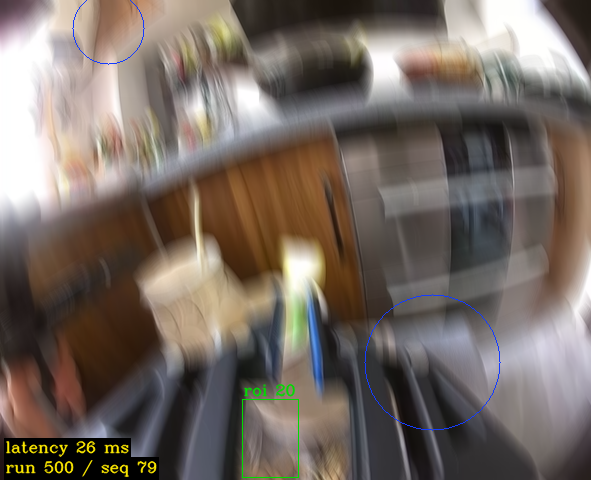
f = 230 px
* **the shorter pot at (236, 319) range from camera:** 162 millimetres
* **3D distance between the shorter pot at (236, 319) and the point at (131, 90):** 1189 millimetres
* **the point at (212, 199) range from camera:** 453 millimetres
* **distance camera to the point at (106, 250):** 366 millimetres
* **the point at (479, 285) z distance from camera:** 373 millimetres
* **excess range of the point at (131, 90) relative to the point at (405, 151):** 339 millimetres
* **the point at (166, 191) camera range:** 464 millimetres
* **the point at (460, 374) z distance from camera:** 147 millimetres
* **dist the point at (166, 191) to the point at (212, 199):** 130 millimetres
